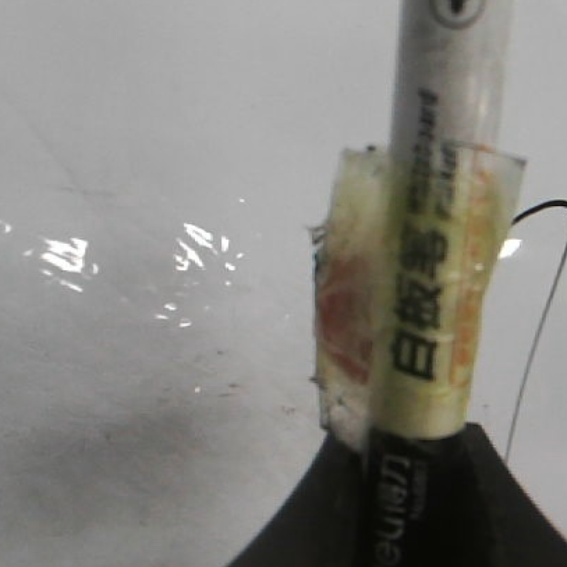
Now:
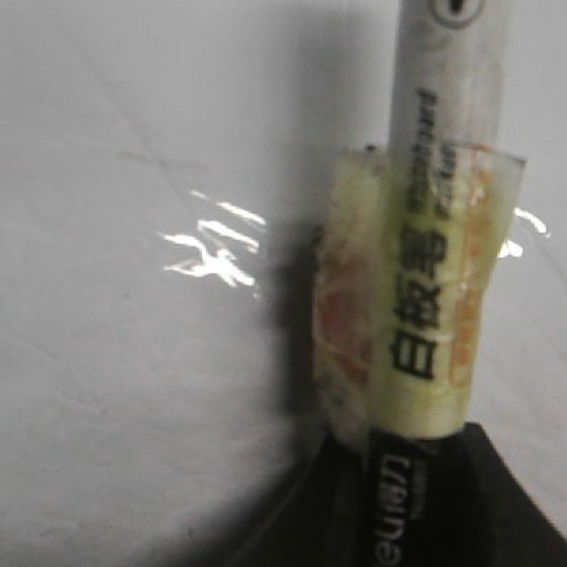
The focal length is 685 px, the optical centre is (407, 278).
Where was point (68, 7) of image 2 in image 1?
[37, 113]
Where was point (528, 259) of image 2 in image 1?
hidden
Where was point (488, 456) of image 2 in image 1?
on the gripper
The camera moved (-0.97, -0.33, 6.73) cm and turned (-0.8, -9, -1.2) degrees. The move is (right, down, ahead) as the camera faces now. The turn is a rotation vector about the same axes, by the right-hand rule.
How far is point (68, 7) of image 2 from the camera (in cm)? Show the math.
Match in image 1: (37, 113)
Lens distortion: small
Without the rotation = (37, 113) rotated by (0.8, 9, 1.2) degrees = (168, 108)
Parallax in y = 108 - 7 = 101 px
Pixels from centre = 108 - 278 = -170 px
Depth = (focal length * move down - pixels from centre * move ahead) / parallax = (685 * (-0.33) - (-170) * 6.73) / 101 = (-226.05 - (-1144.1)) / 101 = 918.05 / 101 = 9.1 cm
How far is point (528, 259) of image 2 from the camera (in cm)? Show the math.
Match in image 1: hidden, so can't triangulate
Depth ≈ 12.7 cm
